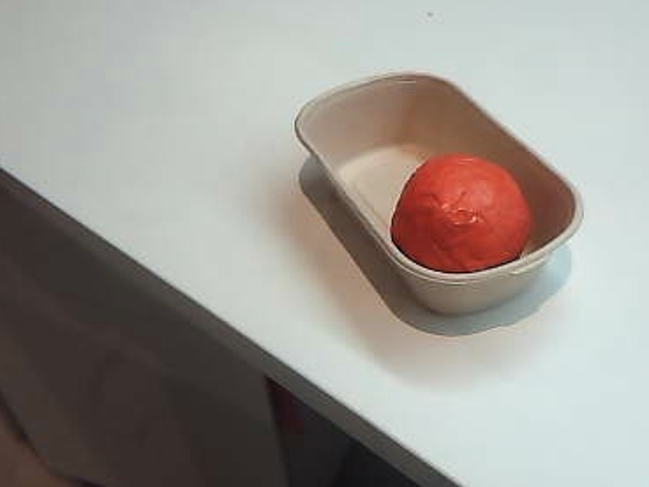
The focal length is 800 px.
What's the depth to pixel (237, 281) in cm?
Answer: It's about 47cm away.
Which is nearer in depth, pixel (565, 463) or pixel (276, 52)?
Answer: The nearer one is pixel (565, 463).
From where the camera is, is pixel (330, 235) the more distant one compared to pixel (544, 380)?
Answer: Yes
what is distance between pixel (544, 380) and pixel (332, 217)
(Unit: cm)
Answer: ~17cm
